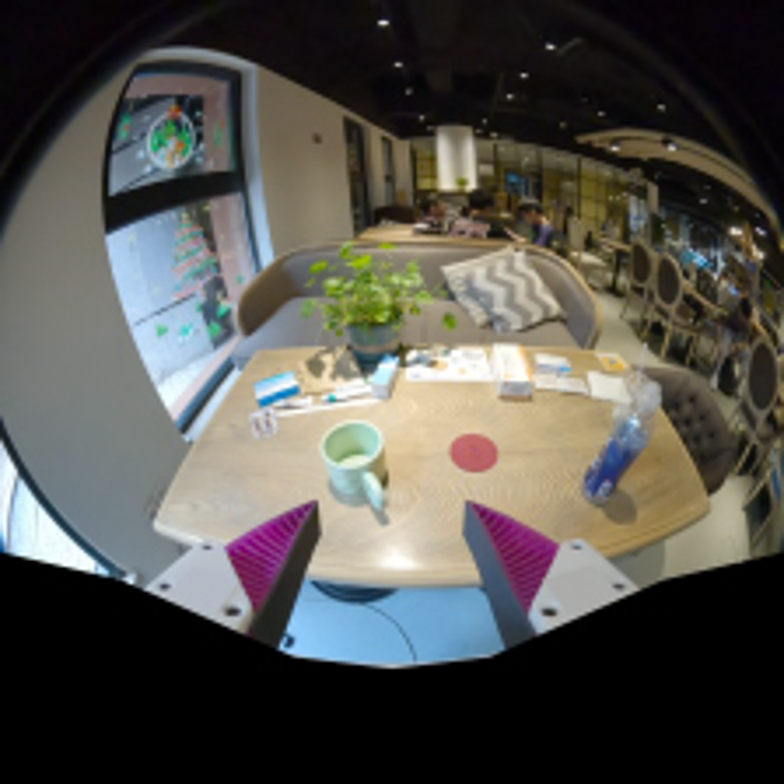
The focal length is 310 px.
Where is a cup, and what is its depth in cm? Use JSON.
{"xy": [351, 453], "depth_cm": 54.4}
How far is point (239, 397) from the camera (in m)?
0.719
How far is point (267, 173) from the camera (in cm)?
147.0
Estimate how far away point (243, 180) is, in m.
1.394
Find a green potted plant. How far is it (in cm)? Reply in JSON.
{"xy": [365, 299], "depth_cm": 67.9}
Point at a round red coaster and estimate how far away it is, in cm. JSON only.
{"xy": [470, 453], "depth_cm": 54.5}
